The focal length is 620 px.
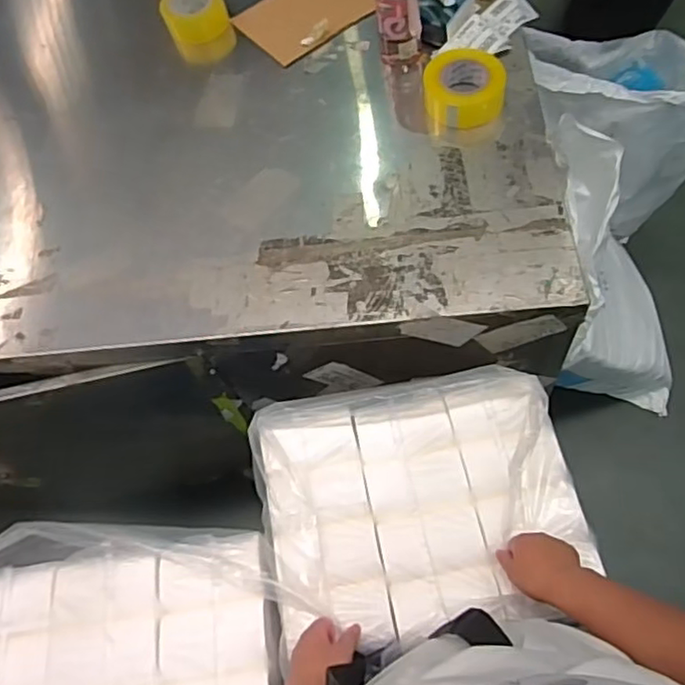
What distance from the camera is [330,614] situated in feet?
2.45

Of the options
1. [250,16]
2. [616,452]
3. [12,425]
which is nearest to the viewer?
[250,16]

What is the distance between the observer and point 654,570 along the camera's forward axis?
4.981ft

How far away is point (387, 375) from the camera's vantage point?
101.6cm

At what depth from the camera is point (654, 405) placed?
146.2 centimetres

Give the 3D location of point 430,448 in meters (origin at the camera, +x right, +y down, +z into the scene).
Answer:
(0.120, 0.139, 0.824)

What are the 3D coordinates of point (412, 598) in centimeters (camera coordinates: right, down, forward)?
(8.5, 29.9, 74.9)

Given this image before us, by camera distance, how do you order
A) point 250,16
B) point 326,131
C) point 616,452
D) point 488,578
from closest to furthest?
point 488,578 → point 326,131 → point 250,16 → point 616,452

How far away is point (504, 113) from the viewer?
98.1 cm

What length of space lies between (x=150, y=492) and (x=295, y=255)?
780mm

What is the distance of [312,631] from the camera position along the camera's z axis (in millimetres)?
717

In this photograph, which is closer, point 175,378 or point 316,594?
point 316,594

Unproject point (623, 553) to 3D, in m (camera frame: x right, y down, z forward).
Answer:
(0.714, 0.532, 1.549)

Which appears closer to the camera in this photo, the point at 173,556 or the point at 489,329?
the point at 173,556

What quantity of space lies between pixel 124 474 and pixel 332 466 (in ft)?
2.56

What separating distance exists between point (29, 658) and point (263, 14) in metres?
1.09

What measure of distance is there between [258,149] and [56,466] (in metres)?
0.84

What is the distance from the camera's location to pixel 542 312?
85.4 cm

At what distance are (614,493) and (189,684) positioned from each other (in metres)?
1.19

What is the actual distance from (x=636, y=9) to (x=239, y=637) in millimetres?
1341

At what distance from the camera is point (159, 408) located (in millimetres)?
1417

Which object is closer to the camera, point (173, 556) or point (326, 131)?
point (173, 556)

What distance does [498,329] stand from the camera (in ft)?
2.97
